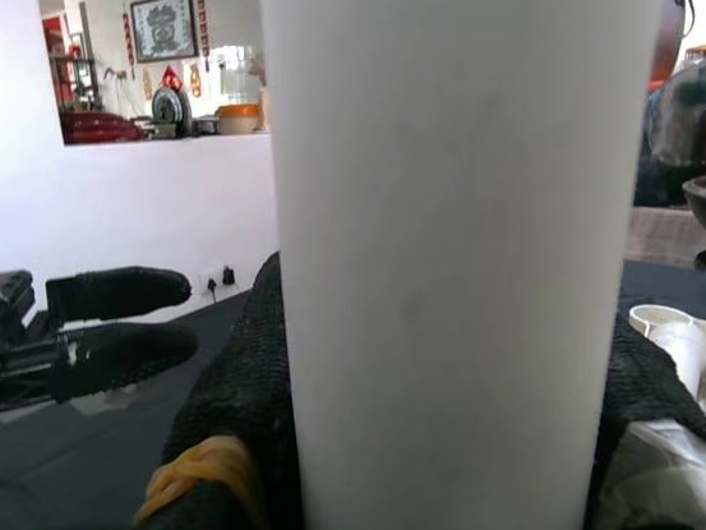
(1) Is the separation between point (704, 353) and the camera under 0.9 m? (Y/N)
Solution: Y
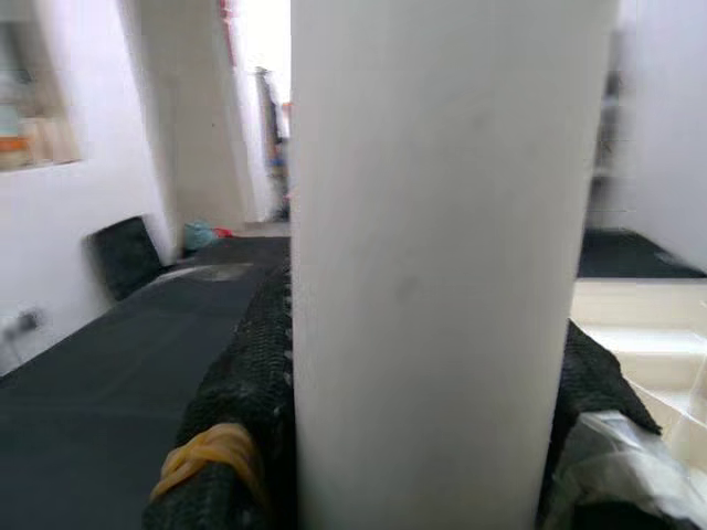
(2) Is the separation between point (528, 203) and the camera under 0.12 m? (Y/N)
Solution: Y
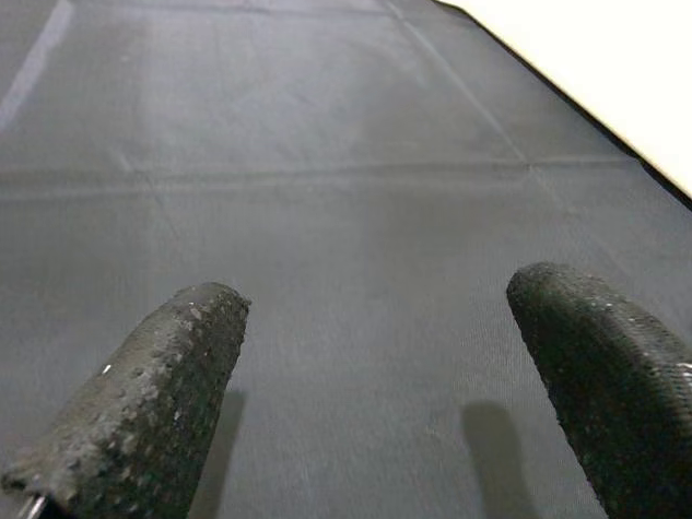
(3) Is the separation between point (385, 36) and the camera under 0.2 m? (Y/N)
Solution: N
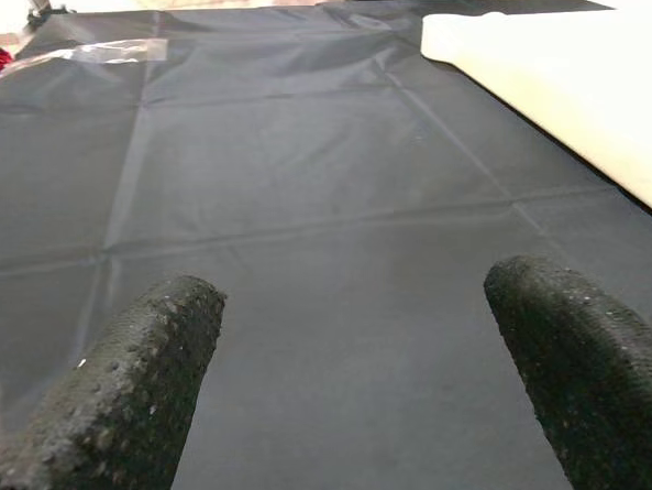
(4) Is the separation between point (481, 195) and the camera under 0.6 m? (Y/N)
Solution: Y
